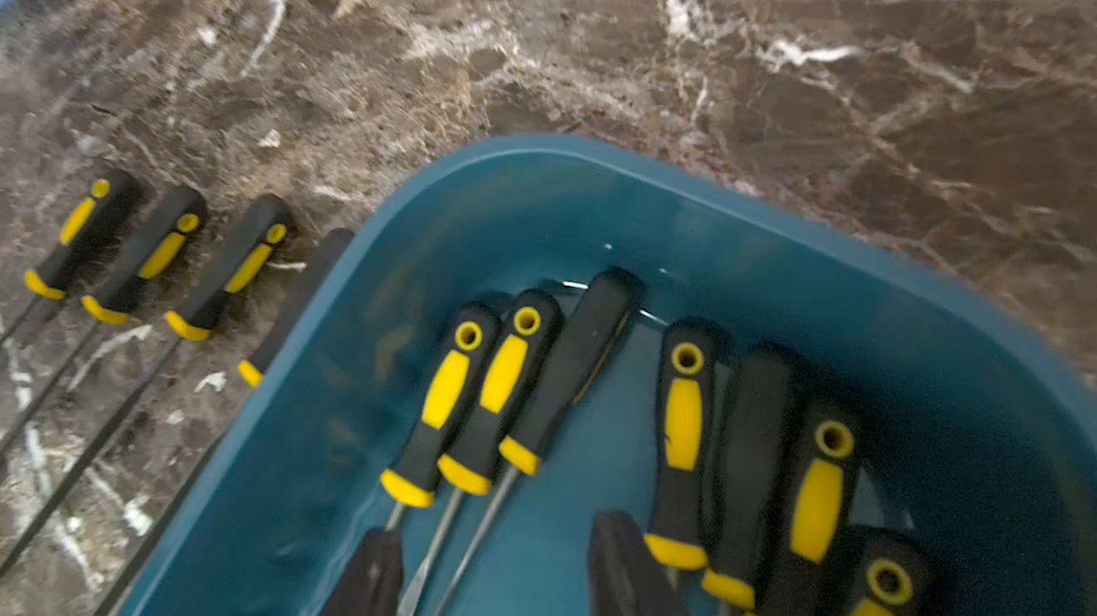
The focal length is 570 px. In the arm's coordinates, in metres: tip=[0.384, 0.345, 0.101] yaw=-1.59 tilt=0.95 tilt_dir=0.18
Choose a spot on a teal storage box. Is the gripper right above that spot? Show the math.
Teal storage box: pixel (1004, 466)
Where the gripper would land: (571, 556)
Gap right in the image ≈ 0.094 m
Gap up in the image ≈ 0.017 m
Image right, in the arm's axes = (cos(yaw), sin(yaw)) = (cos(-1.59), sin(-1.59)) = (-0.019, -1.000)
Image up, in the arm's axes = (-sin(yaw), cos(yaw)) = (1.000, -0.019)
Move = gap right × image right + gap up × image up = 0.094 × (-0.019, -1.000) + 0.017 × (1.000, -0.019) = (0.015, -0.094) m
Target = tip + move = (0.384, 0.345) + (0.015, -0.094) = (0.399, 0.251) m
Length of the move = √(0.015² + (-0.094)²) = 0.095 m
Lined up (within 0.02 m)? 0.095 ≥ 0.02, so no
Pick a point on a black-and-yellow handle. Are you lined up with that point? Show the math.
Black-and-yellow handle: pixel (92, 227)
Where the gripper would land: (571, 556)
Gap right in the image ≈ -0.203 m
Gap up in the image ≈ 0.118 m
Image right, in the arm's axes = (cos(yaw), sin(yaw)) = (cos(-1.59), sin(-1.59)) = (-0.019, -1.000)
Image up, in the arm's axes = (-sin(yaw), cos(yaw)) = (1.000, -0.019)
Move = gap right × image right + gap up × image up = -0.203 × (-0.019, -1.000) + 0.118 × (1.000, -0.019) = (0.122, 0.201) m
Target = tip + move = (0.384, 0.345) + (0.122, 0.201) = (0.506, 0.546) m
Length of the move = √(0.122² + 0.201²) = 0.235 m
Lined up (within 0.02 m)? 0.235 ≥ 0.02, so no
